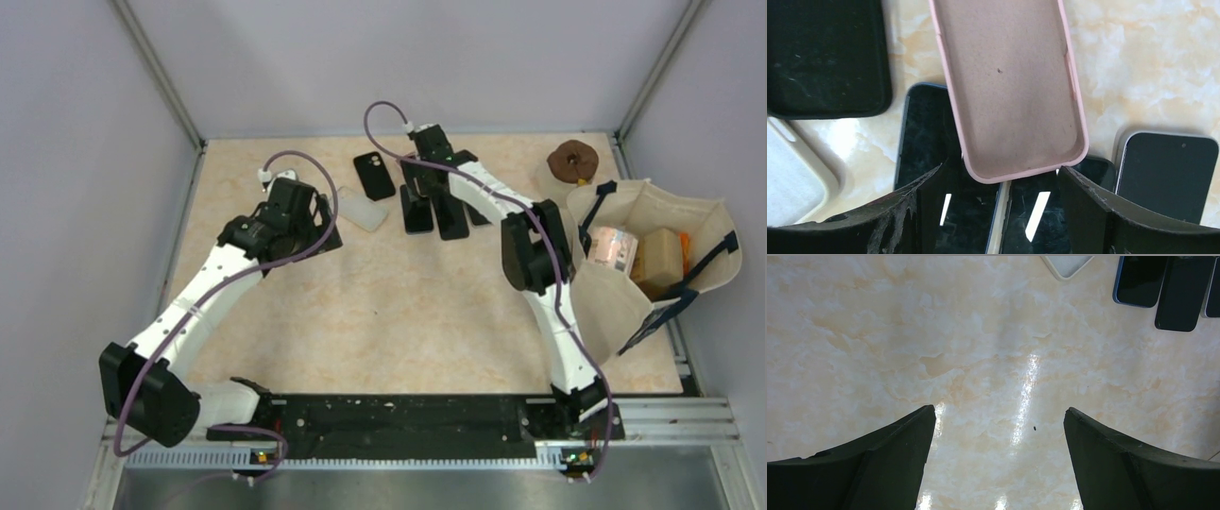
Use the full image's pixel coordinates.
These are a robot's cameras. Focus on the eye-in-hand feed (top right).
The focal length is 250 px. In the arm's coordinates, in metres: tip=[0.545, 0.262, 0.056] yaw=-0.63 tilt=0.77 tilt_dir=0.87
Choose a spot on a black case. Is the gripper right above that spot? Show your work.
Black case: at (824, 56)
Spot straight below the gripper: (1001, 163)
Offset right in the image ≈ -0.110 m
Offset up in the image ≈ 0.069 m
Image right, in the arm's axes = (cos(yaw), sin(yaw)) = (cos(-0.63), sin(-0.63)) = (0.808, -0.589)
Image up, in the arm's axes = (-sin(yaw), cos(yaw)) = (0.589, 0.808)
Move = offset right * image right + offset up * image up = -0.110 * (0.808, -0.589) + 0.069 * (0.589, 0.808) = (-0.048, 0.121) m
Goal = tip + move = (0.545, 0.262) + (-0.048, 0.121) = (0.497, 0.383) m
Distance to move = sqrt((-0.048)^2 + 0.121^2) = 0.130 m
Lined up (within 0.02 m)? 0.130 >= 0.02, so no
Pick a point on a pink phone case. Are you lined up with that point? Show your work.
Pink phone case: at (1013, 84)
Spot straight below the gripper: (1001, 163)
Offset right in the image ≈ 0.008 m
Offset up in the image ≈ 0.054 m
Image right, in the arm's axes = (cos(yaw), sin(yaw)) = (cos(-0.63), sin(-0.63)) = (0.808, -0.589)
Image up, in the arm's axes = (-sin(yaw), cos(yaw)) = (0.589, 0.808)
Move = offset right * image right + offset up * image up = 0.008 * (0.808, -0.589) + 0.054 * (0.589, 0.808) = (0.038, 0.039) m
Goal = tip + move = (0.545, 0.262) + (0.038, 0.039) = (0.583, 0.301) m
Distance to move = sqrt(0.038^2 + 0.039^2) = 0.054 m
Lined up (within 0.02 m)? 0.054 >= 0.02, so no
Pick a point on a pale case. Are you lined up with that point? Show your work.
Pale case: at (789, 176)
Spot straight below the gripper: (1001, 163)
Offset right in the image ≈ -0.141 m
Offset up in the image ≈ -0.007 m
Image right, in the arm's axes = (cos(yaw), sin(yaw)) = (cos(-0.63), sin(-0.63)) = (0.808, -0.589)
Image up, in the arm's axes = (-sin(yaw), cos(yaw)) = (0.589, 0.808)
Move = offset right * image right + offset up * image up = -0.141 * (0.808, -0.589) + (-0.007) * (0.589, 0.808) = (-0.118, 0.077) m
Goal = tip + move = (0.545, 0.262) + (-0.118, 0.077) = (0.427, 0.339) m
Distance to move = sqrt((-0.118)^2 + 0.077^2) = 0.141 m
Lined up (within 0.02 m)? 0.141 >= 0.02, so no
